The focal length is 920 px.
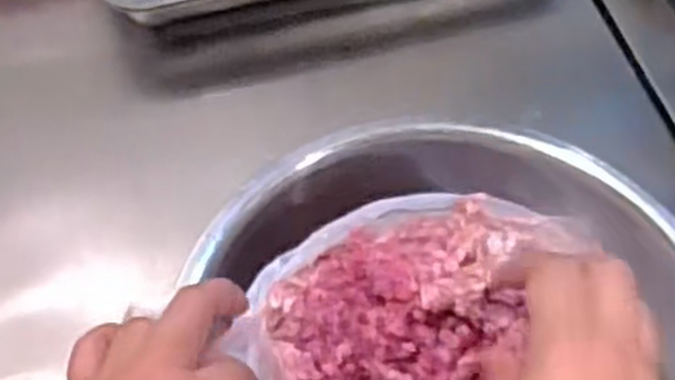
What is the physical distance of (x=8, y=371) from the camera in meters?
0.585

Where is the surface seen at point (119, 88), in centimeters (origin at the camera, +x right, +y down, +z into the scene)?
(-17.3, -8.0, 71.3)

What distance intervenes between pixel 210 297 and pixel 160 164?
0.267 meters

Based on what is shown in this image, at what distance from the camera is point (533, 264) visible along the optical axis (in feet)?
1.352

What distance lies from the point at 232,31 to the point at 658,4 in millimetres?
337

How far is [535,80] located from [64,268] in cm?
36.9

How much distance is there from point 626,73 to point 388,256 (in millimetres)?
313

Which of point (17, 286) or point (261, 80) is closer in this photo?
point (17, 286)

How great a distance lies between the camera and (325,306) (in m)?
0.480

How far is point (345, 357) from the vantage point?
18.92 inches

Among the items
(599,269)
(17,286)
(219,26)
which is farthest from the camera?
(219,26)

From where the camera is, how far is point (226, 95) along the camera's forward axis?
72.1cm

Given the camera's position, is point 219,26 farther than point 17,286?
Yes

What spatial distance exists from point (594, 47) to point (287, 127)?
0.244 m

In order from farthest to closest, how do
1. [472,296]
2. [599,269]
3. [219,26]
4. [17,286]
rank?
1. [219,26]
2. [17,286]
3. [472,296]
4. [599,269]

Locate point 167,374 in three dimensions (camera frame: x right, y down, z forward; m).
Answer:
(-0.074, 0.079, 0.402)

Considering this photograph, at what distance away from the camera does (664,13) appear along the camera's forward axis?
72.7 centimetres

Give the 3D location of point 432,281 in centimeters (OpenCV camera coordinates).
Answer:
(4.7, 4.5, 47.0)

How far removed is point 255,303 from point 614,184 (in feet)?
0.693

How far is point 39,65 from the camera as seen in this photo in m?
0.707

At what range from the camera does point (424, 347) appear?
47.4 cm

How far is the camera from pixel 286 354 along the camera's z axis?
47.3 cm
